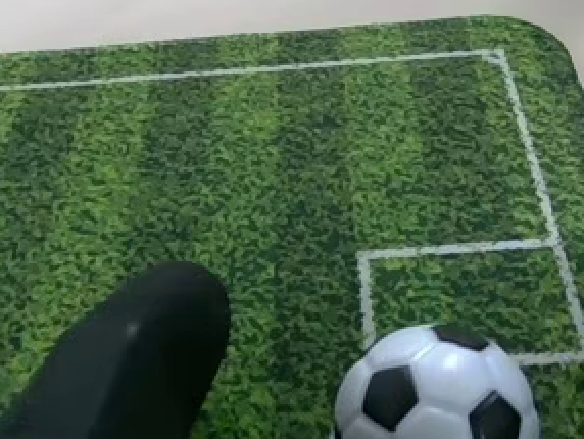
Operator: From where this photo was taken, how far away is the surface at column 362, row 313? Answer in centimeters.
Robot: approximately 11.8 centimeters
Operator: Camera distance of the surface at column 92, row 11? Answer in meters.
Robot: approximately 0.193 meters
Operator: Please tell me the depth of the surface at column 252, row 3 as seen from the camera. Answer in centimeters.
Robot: approximately 18.6 centimeters
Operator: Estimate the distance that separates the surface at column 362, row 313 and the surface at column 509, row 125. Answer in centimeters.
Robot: approximately 4.8 centimeters
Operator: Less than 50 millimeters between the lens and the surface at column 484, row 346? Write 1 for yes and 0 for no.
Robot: 0
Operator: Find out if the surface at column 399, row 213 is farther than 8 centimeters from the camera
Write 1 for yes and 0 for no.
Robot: 1
